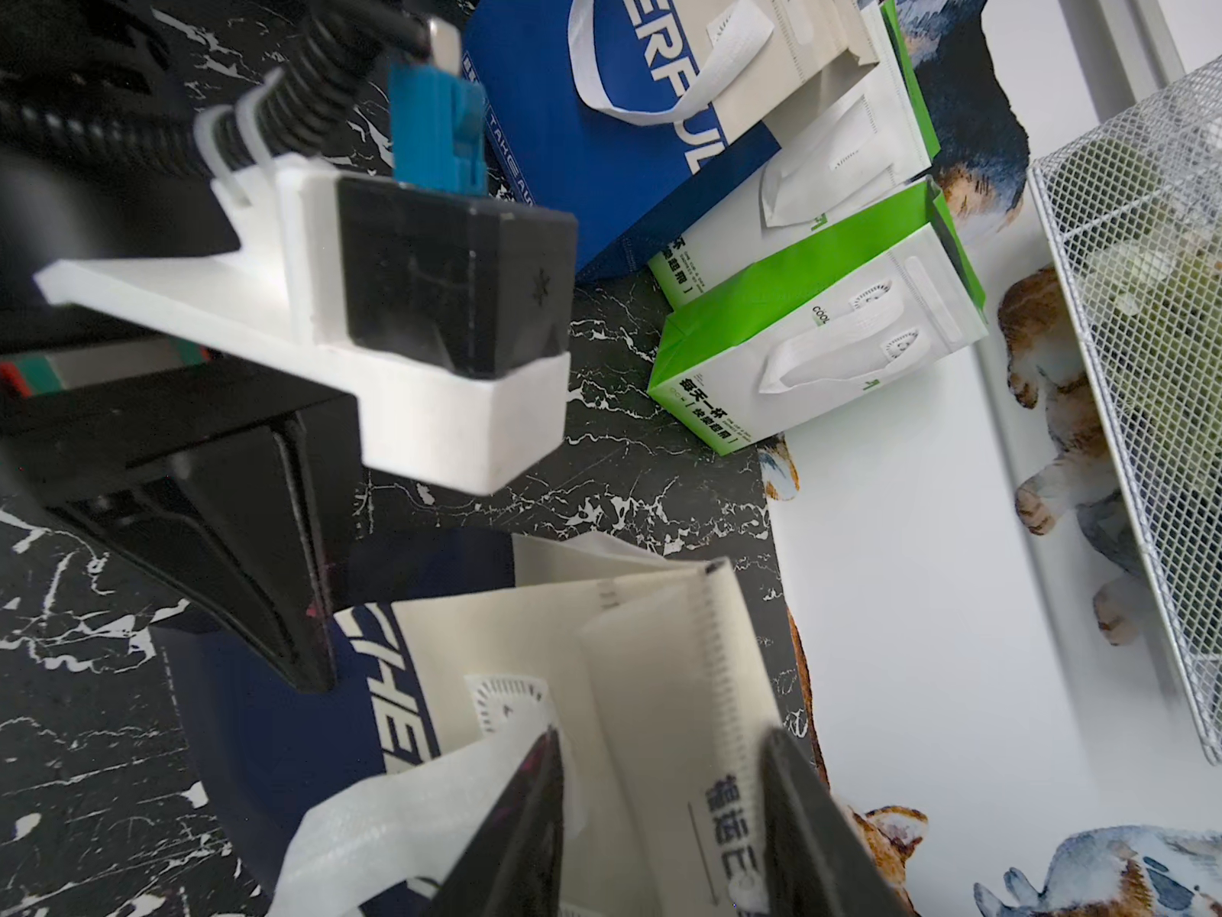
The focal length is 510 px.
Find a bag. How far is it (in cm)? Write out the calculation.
Pixel: (852, 307)
Edge pixels: (661, 404), (962, 253)
Span in pixels = √((962 - 661)² + (404 - 253)²) = 337 px
True span ≈ 26.3 cm
Distance = focal length · true span / span in pixels = 510 · 26.3 / 337 = 39.8 cm
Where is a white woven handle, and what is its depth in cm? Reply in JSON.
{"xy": [745, 30], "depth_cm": 29.8}
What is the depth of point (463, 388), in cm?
8.1
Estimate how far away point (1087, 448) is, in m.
0.437
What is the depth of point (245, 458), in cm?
11.6
